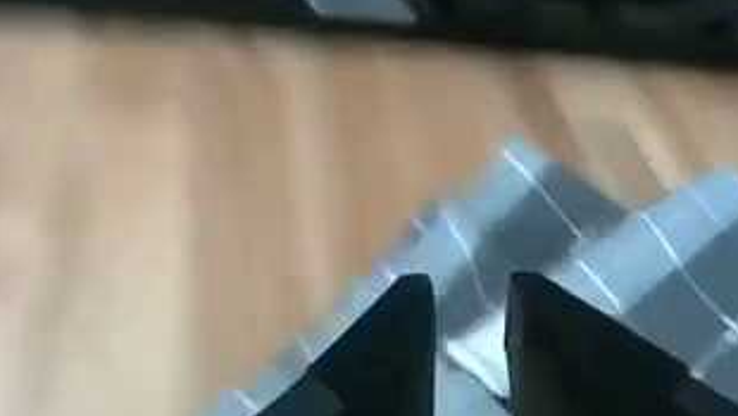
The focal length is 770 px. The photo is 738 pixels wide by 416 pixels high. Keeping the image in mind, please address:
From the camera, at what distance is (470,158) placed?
1.102ft

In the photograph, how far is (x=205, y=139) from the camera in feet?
1.037

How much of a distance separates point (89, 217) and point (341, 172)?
99 millimetres

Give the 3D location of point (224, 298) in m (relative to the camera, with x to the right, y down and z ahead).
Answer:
(-0.049, 0.031, 0.267)

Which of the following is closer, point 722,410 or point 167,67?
point 722,410

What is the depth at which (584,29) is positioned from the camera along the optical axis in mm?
392

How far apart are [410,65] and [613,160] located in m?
0.106

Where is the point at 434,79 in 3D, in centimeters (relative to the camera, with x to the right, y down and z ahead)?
(3.2, -6.2, 37.0)

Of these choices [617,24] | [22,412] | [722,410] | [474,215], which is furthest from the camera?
[617,24]

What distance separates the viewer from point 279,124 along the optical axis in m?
0.329

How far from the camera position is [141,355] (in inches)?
9.70

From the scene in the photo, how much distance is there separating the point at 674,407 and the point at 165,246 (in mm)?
234

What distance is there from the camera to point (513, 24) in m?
0.386

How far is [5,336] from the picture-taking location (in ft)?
0.793

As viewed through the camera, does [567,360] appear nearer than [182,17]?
Yes

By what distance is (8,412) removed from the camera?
0.741ft

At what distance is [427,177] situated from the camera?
0.324m

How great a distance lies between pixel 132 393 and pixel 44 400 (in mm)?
25

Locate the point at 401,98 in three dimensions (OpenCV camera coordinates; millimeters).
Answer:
(15, -51, 356)

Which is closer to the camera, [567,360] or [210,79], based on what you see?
[567,360]

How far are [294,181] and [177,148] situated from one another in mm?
49

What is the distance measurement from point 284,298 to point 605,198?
0.139m

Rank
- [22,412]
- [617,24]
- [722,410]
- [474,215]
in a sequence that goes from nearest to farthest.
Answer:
1. [722,410]
2. [22,412]
3. [474,215]
4. [617,24]
